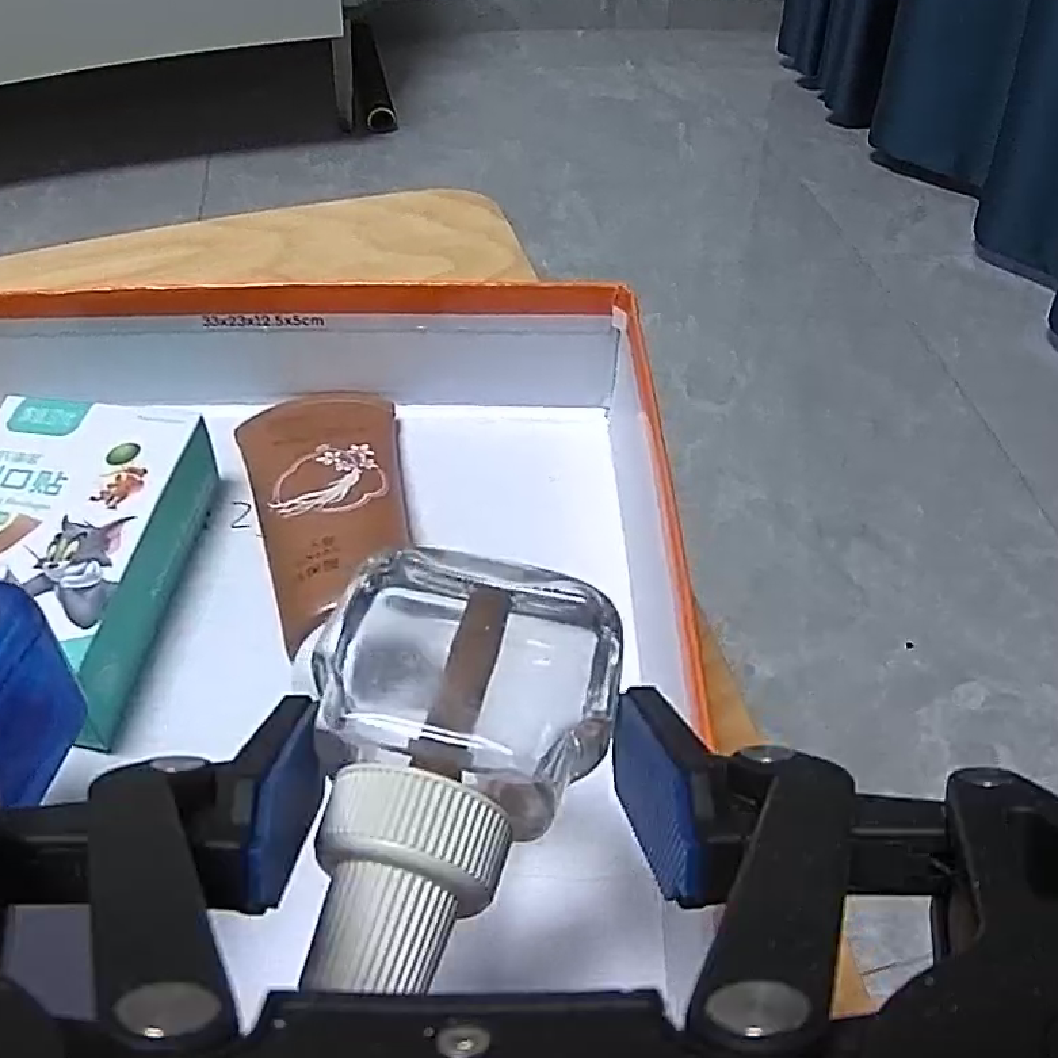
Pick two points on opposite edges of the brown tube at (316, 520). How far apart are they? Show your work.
Actual size ≈ 3.9 cm
Endpoints: (262, 533), (402, 500)
Apparent size = √((402 - 262)² + (533 - 500)²) = 144 px
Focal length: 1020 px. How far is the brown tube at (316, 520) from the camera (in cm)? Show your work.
Depth = focal length × actual size / apparent size = 1020 × 3.9 / 144 = 27.6 cm
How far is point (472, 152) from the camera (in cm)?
128.1
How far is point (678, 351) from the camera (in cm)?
98.2
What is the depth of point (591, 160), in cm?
126.6
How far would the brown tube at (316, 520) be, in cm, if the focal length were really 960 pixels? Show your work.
Depth = focal length × actual size / apparent size = 960 × 3.9 / 144 = 26.0 cm
